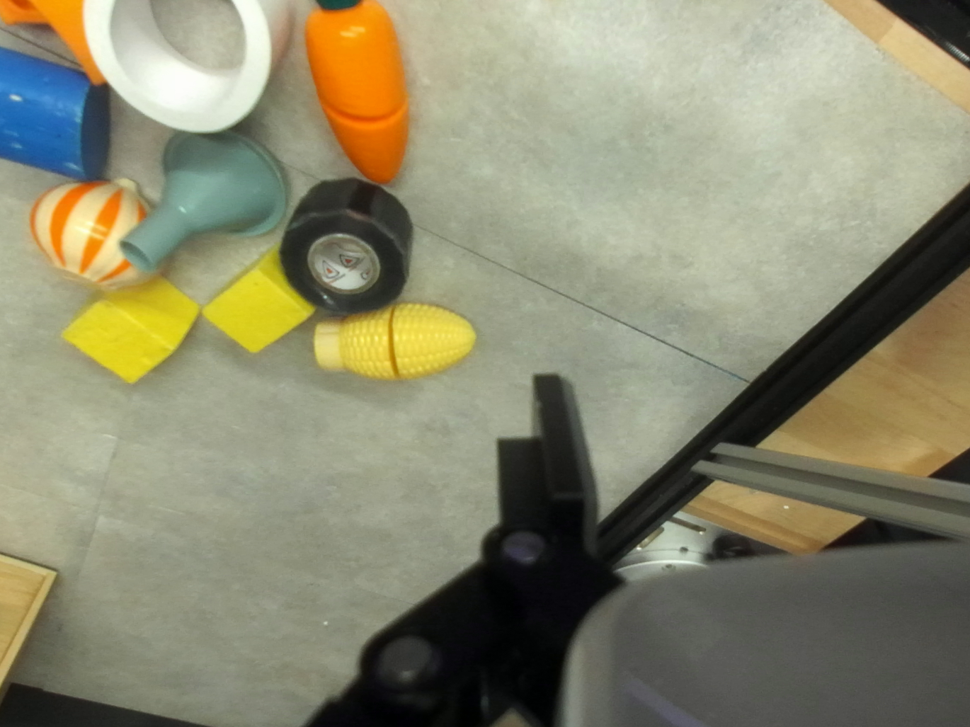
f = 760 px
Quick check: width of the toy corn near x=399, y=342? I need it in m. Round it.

0.04

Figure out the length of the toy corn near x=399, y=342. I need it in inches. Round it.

3

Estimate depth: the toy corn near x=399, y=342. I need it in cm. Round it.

37

